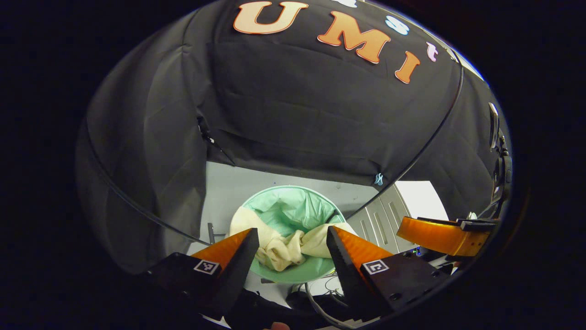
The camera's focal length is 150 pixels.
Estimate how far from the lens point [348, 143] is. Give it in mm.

Approx. 835mm

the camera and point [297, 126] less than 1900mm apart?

Yes

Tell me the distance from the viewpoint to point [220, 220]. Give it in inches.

Approx. 33in

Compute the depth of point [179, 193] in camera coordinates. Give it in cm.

Approx. 64cm

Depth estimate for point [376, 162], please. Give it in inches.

Approx. 35in

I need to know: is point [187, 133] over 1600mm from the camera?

No

